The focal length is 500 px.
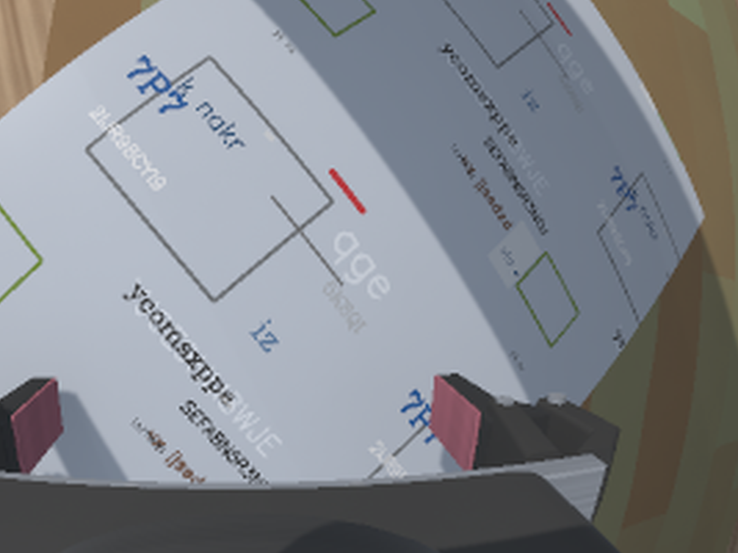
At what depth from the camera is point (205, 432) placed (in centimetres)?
13.6

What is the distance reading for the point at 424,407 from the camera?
0.538 ft

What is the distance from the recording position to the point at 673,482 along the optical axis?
23.0 centimetres

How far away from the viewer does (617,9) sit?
0.21 metres

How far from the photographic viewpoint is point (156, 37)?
5.16 inches

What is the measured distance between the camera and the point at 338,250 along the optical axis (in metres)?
0.15

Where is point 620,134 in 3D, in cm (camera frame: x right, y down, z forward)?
(11.7, -6.4, 20.6)

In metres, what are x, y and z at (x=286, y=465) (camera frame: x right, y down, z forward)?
(-0.024, 0.058, 0.146)

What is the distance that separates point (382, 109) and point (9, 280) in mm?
126

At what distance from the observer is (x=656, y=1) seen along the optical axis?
0.759 feet

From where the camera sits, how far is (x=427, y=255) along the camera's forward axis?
0.539ft

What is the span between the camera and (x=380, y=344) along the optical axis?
15.8 centimetres

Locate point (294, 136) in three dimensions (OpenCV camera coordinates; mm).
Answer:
(-21, -42, 147)
